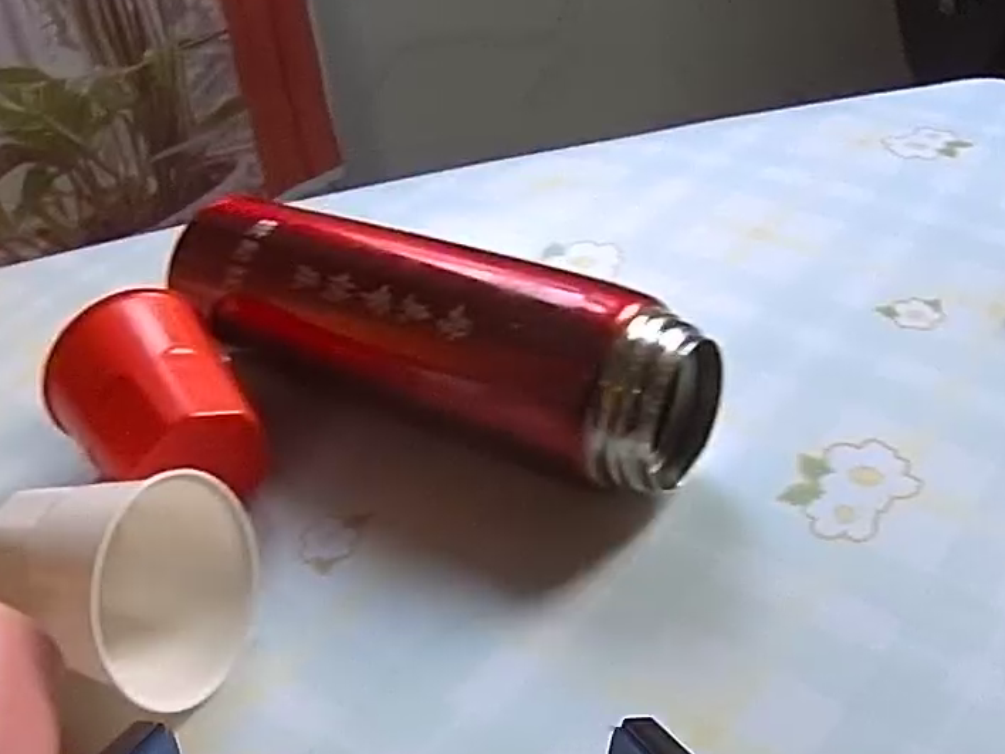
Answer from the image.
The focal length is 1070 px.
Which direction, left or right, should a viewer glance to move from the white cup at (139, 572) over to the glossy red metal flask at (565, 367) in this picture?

right

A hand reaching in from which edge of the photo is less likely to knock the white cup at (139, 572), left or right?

right

